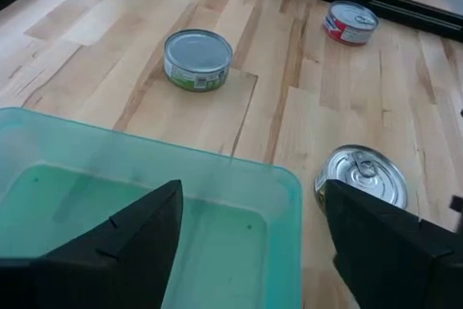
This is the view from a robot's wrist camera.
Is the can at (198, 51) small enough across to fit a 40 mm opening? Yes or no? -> no
